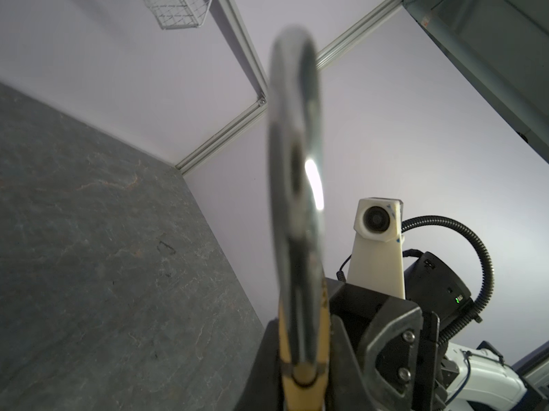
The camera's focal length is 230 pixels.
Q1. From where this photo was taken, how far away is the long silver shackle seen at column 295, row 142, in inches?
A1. 1.8 in

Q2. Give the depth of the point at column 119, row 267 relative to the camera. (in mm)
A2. 383 mm

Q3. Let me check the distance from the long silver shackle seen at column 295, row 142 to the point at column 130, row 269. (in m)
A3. 0.433 m

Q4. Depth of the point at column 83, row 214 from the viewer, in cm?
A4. 38.8 cm

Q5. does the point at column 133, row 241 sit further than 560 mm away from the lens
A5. No

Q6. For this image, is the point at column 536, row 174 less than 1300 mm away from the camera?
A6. Yes

